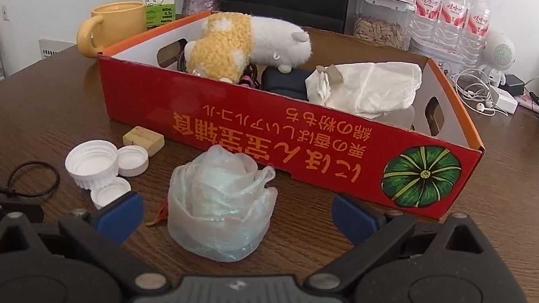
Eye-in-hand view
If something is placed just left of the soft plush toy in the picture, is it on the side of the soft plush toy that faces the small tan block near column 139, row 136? yes
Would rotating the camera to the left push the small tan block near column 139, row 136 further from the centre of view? no
